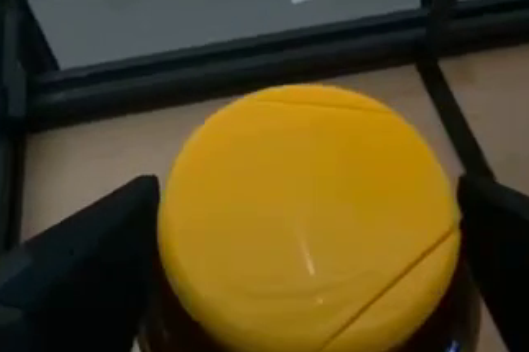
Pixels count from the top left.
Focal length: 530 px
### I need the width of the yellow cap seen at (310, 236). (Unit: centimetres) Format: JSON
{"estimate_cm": 4.8}

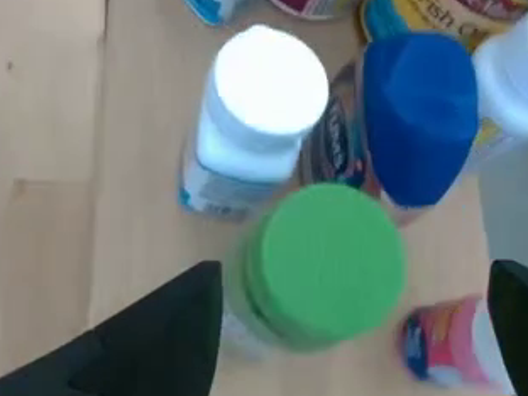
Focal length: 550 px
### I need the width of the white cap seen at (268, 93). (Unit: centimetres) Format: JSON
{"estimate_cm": 3.8}

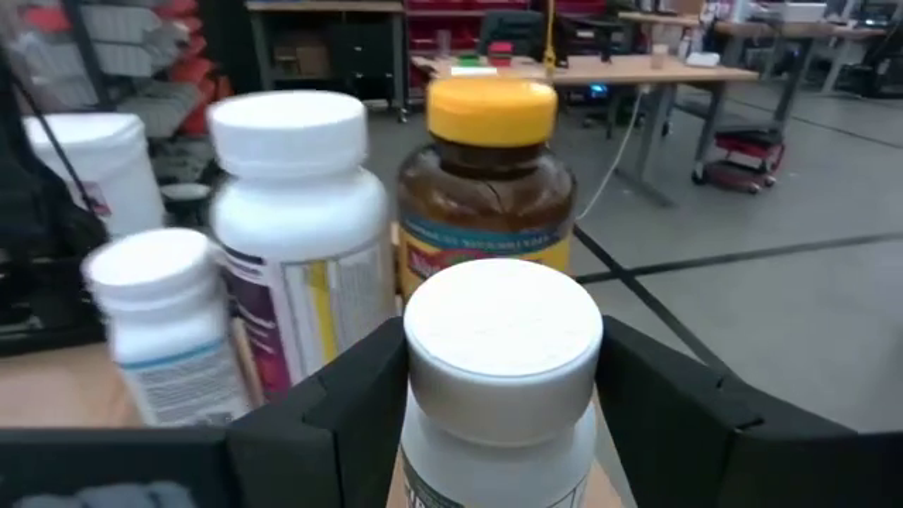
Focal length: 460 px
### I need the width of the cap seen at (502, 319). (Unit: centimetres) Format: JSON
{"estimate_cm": 3.6}

